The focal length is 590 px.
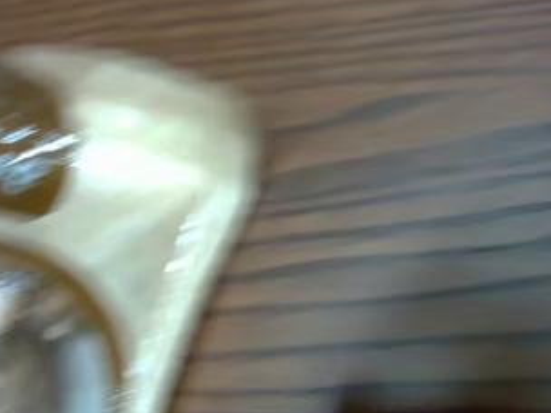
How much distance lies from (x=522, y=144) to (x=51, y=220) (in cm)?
10.9

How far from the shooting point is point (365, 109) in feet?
0.479

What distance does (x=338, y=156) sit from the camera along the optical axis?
145 mm

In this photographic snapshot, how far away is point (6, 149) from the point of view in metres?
0.144

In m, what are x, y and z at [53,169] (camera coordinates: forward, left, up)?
(0.143, 0.054, 0.009)

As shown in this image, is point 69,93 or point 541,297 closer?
point 541,297

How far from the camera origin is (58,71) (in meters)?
0.153

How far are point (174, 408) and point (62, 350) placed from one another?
31 millimetres

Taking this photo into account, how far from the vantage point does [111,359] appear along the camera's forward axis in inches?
5.33

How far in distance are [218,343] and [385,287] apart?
1.70 inches

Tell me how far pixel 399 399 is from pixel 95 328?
0.071m

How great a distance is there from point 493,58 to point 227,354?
94 millimetres

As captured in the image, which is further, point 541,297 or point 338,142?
point 338,142

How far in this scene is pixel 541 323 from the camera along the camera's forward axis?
124mm

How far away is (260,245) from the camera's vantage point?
5.75 inches

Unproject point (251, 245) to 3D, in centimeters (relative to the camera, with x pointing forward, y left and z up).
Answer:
(14.7, 0.6, -1.0)

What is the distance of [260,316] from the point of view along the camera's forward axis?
0.467 ft

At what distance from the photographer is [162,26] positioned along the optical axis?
0.554ft

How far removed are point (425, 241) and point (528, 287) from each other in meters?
0.024

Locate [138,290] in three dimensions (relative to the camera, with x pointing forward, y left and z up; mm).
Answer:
(137, 32, -20)
